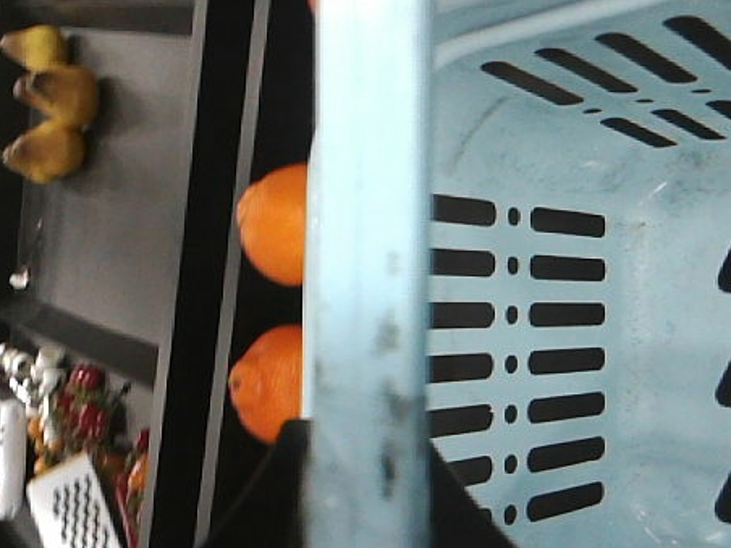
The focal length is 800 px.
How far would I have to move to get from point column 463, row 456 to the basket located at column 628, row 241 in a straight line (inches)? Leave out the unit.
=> 4.2
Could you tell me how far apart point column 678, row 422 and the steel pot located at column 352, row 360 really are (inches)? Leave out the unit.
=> Steel pot not visible
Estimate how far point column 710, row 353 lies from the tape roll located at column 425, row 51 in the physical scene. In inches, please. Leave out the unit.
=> Tape roll not found
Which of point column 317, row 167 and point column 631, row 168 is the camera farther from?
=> point column 631, row 168
